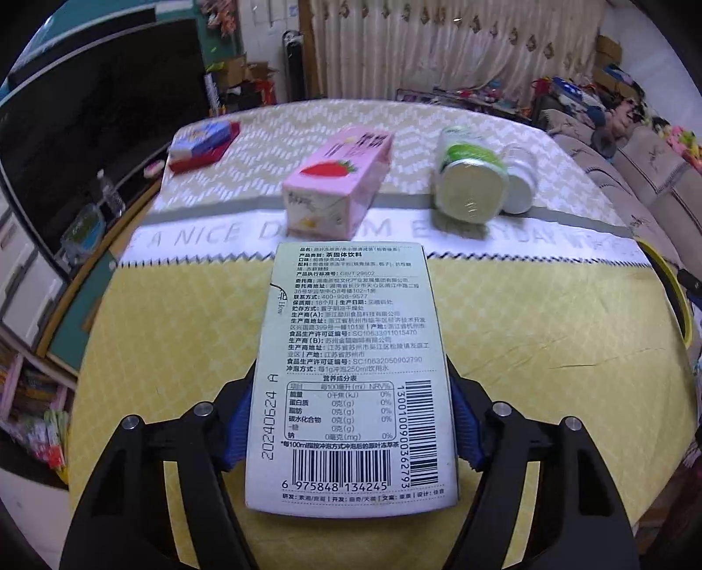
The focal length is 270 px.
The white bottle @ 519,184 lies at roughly 7 in from the camera.
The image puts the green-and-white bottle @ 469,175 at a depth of 6 in.
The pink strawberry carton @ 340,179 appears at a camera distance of 6 in.
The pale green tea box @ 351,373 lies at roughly 4 in from the camera.
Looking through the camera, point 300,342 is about 4 in away.
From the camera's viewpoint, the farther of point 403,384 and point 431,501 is point 403,384.
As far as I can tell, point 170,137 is 47 in from the camera.
